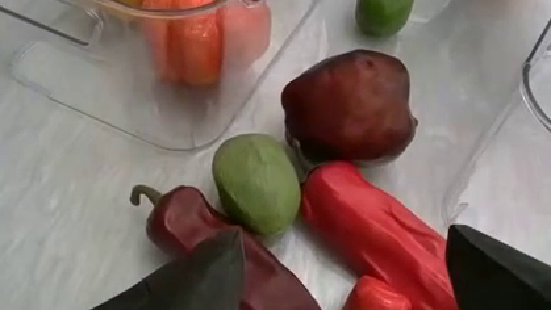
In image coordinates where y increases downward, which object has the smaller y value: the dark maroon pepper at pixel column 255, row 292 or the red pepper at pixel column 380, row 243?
the red pepper
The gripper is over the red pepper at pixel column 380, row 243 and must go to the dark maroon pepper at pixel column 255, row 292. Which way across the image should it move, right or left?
left
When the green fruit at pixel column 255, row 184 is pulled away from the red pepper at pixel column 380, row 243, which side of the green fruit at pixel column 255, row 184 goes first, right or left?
left
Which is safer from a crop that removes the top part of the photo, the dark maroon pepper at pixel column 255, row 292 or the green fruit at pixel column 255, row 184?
the dark maroon pepper
